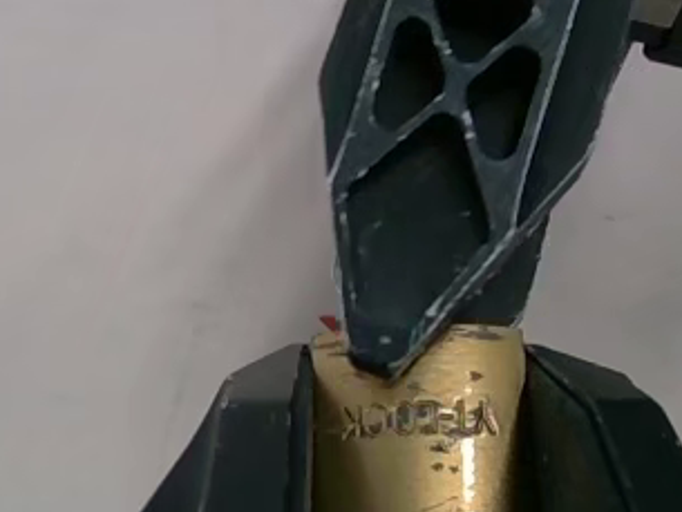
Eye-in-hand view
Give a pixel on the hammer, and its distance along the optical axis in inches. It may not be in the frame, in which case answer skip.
skip
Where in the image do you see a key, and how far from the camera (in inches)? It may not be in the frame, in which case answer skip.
skip
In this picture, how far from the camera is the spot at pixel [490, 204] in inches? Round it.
3 inches
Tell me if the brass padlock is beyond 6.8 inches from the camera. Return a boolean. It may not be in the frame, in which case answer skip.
false
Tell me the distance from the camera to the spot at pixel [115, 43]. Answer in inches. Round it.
10 inches
